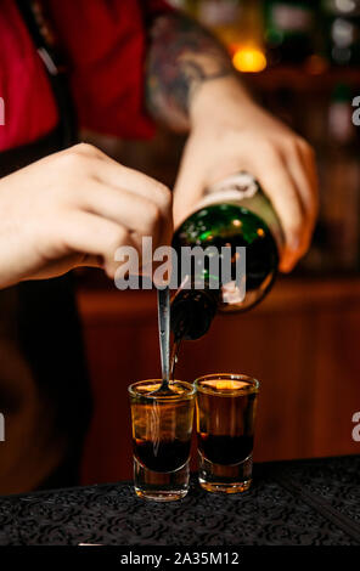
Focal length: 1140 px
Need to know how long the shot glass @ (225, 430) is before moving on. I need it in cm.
7.0 cm
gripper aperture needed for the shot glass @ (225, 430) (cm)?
3.4 cm
